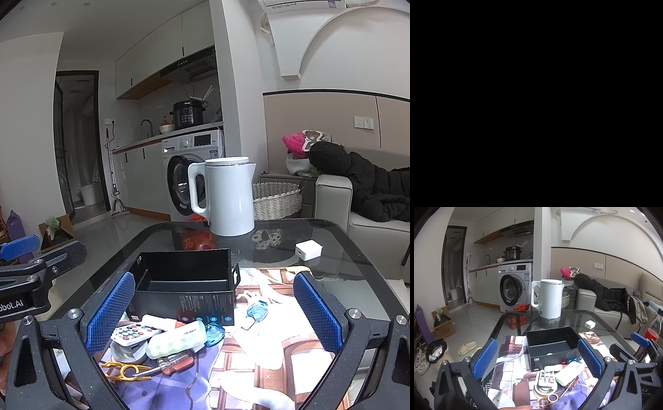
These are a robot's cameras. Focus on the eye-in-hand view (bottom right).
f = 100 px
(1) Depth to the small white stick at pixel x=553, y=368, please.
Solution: The depth is 234 millimeters.
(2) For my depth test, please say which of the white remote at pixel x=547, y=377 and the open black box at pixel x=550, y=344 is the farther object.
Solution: The open black box is deeper.
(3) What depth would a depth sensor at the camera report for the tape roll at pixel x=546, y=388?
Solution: About 189 millimeters.
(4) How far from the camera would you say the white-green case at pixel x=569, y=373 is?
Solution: The camera is 201 millimeters from the white-green case at pixel x=569, y=373.
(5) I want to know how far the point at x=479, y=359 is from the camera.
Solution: 63 millimeters, roughly.
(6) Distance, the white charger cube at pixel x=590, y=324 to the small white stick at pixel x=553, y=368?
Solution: I get 347 millimeters.
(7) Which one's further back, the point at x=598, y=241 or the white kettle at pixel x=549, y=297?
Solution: the point at x=598, y=241
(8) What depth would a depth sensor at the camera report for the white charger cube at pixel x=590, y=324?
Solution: Maybe 465 millimeters.
